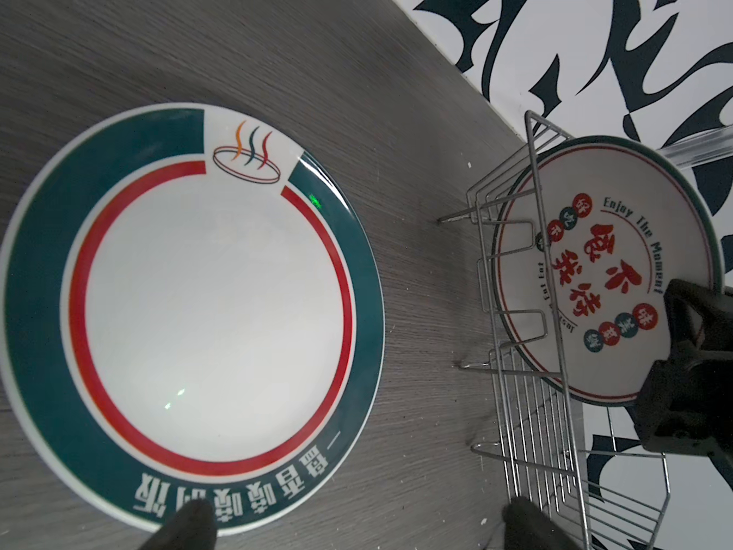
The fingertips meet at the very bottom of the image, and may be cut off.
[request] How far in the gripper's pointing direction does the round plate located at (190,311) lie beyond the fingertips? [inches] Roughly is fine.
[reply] 5in
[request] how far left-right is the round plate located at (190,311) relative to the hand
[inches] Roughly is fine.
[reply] left 3in
